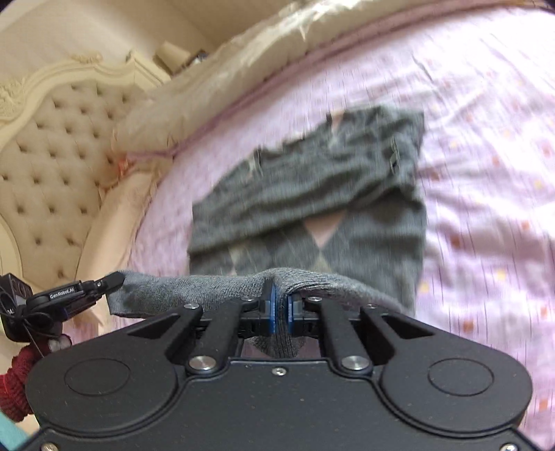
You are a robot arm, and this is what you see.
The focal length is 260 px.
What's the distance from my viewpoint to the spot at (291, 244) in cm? 35.4 centimeters
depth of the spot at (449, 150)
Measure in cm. 26.6 centimeters
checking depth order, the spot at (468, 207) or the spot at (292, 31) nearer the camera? the spot at (468, 207)
